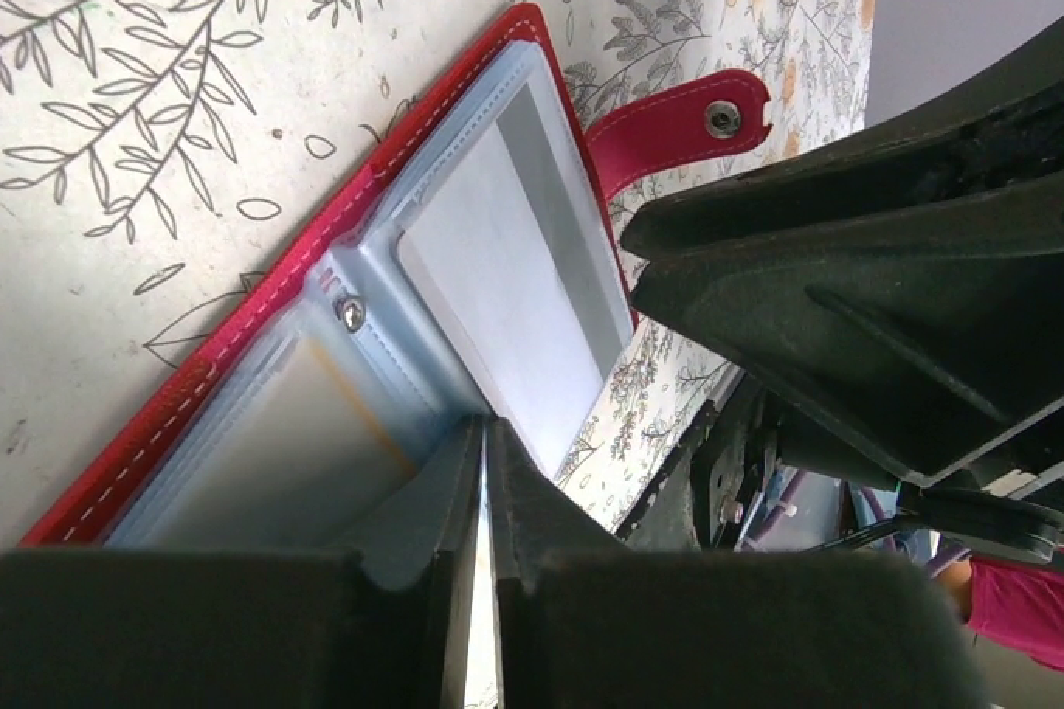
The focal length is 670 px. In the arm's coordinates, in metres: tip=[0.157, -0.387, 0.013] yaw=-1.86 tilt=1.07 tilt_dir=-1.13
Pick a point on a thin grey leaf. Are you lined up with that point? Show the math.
Thin grey leaf: at (72, 112)
Spot straight below the gripper: (459, 421)
Offset right in the picture ≈ -0.074 m
Offset up in the picture ≈ 0.062 m
Picture right, in the arm's axes = (cos(yaw), sin(yaw)) = (cos(-1.86), sin(-1.86)) = (-0.285, -0.958)
Picture up, in the arm's axes = (-sin(yaw), cos(yaw)) = (0.958, -0.285)
Move = offset right * picture right + offset up * picture up = -0.074 * (-0.285, -0.958) + 0.062 * (0.958, -0.285) = (0.080, 0.053) m
Target = tip + move = (0.157, -0.387) + (0.080, 0.053) = (0.237, -0.334) m
Length of the move = sqrt(0.080^2 + 0.053^2) = 0.096 m
Lined up (within 0.02 m)? 0.096 >= 0.02, so no
